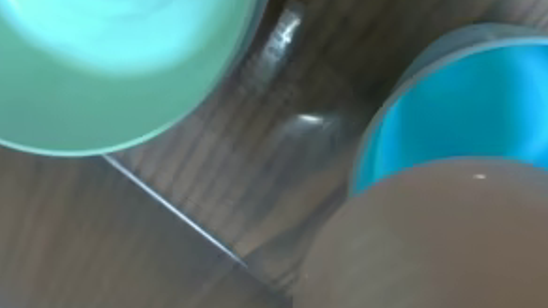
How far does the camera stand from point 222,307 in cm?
26.4

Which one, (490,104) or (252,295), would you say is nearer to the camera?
(490,104)

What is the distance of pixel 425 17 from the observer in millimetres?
203

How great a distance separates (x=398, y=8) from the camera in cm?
20.4

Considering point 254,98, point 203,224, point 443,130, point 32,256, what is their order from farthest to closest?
1. point 32,256
2. point 203,224
3. point 254,98
4. point 443,130

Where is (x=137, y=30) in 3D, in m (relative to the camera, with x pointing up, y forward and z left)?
(0.041, 0.204, 0.045)

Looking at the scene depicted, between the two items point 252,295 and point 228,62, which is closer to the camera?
point 228,62

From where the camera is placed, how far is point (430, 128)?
0.181m

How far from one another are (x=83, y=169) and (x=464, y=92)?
156 millimetres

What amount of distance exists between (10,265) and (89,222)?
49mm

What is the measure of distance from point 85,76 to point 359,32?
0.307ft

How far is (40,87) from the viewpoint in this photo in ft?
0.639

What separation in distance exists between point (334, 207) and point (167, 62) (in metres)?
0.085

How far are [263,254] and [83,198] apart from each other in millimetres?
79

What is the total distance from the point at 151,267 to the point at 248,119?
0.083m

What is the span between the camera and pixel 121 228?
260 mm

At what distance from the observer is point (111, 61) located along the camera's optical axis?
20.6cm

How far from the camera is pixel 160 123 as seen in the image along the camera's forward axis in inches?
6.60

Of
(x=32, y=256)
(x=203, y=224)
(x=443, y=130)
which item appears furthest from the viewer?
(x=32, y=256)

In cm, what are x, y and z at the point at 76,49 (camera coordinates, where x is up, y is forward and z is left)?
(3.5, 20.7, 6.6)

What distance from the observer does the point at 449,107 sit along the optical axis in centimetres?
17.8

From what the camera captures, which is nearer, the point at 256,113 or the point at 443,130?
the point at 443,130

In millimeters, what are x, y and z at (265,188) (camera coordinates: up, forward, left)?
(-13, 239, 3)
